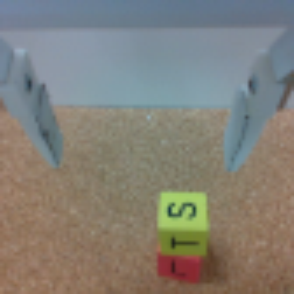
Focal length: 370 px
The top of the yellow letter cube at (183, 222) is 72 millimetres above the work surface.
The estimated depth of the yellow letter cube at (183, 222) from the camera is 264 millimetres.
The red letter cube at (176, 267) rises 36 millimetres from the work surface.
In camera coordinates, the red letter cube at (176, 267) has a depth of 294 millimetres.
